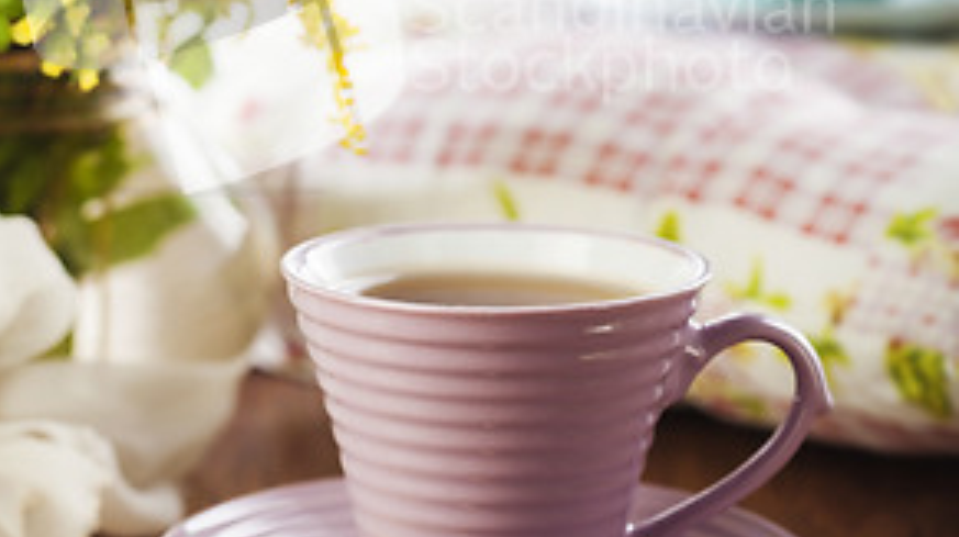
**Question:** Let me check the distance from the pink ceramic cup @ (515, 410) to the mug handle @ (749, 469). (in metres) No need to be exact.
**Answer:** 0.07m

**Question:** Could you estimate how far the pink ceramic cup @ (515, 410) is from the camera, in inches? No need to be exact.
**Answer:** 26in

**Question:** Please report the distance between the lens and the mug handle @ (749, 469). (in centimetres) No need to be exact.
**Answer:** 69cm

